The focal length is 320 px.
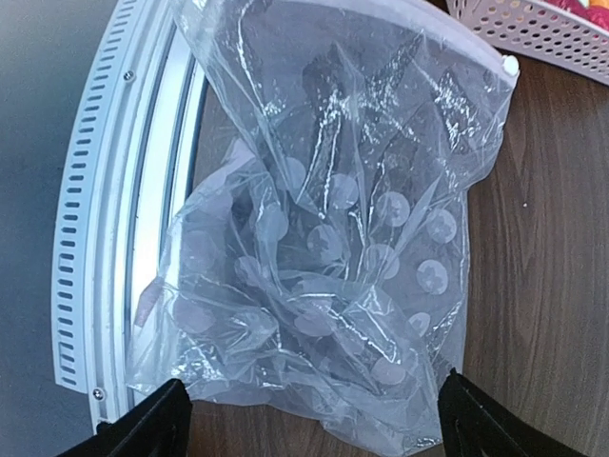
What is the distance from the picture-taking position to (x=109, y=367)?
21.1 cm

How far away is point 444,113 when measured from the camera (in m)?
0.211

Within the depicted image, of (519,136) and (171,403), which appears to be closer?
(171,403)

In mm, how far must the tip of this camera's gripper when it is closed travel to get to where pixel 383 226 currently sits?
151

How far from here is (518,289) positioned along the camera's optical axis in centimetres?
22.5

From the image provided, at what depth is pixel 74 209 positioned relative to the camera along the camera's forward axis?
225 mm

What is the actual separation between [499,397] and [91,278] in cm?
35.2

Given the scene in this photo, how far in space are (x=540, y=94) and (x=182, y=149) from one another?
34.0 cm

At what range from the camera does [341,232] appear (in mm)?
220

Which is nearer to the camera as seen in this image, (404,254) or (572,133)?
(404,254)

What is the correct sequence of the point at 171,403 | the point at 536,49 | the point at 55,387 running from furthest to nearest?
the point at 536,49 → the point at 55,387 → the point at 171,403

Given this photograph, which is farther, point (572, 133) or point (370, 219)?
point (572, 133)

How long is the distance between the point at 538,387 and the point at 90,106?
48.2 centimetres

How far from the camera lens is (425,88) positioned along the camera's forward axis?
20.4cm

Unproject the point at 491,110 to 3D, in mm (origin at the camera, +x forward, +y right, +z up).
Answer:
(203, 135, 86)

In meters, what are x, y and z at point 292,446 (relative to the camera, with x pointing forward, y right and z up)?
(0.208, -0.013, -0.168)

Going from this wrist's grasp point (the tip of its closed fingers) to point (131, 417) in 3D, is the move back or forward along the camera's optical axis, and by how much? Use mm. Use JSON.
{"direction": "back", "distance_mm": 26}

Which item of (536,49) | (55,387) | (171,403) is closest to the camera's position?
(171,403)

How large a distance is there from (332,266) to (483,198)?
135mm

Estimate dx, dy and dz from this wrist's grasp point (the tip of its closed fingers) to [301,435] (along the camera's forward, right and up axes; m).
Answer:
(0.117, -0.008, -0.104)

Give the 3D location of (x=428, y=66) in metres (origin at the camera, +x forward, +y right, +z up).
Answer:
(0.194, 0.083, 0.111)

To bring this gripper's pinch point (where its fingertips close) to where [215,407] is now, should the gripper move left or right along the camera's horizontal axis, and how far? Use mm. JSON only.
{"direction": "left", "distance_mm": 72}

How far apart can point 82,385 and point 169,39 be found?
0.320 metres

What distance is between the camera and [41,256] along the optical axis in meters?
0.219

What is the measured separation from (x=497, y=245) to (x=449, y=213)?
0.050m

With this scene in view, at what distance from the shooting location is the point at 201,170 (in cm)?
23.3

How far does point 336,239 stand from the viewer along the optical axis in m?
0.219
